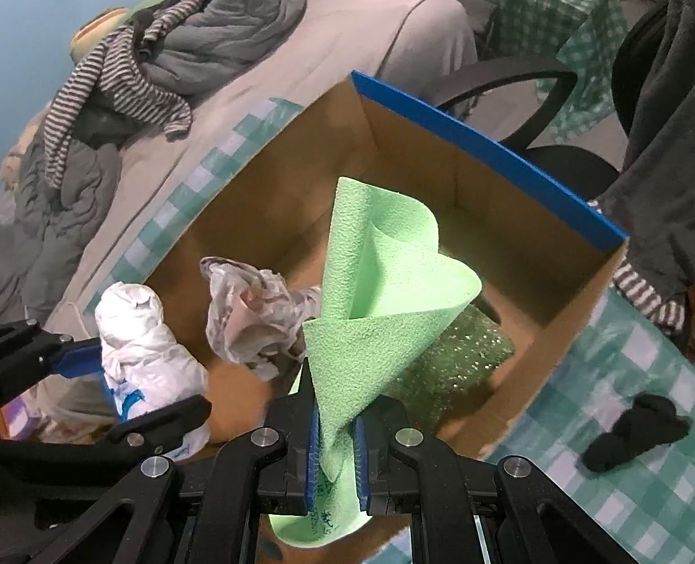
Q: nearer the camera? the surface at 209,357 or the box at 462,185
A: the box at 462,185
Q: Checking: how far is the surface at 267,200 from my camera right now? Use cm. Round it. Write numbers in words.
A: twenty-seven centimetres
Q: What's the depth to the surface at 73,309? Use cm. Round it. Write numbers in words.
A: seventy-six centimetres
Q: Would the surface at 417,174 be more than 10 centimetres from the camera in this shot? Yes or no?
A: yes
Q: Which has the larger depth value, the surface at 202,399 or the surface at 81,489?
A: the surface at 202,399
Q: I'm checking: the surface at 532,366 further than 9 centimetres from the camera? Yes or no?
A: yes
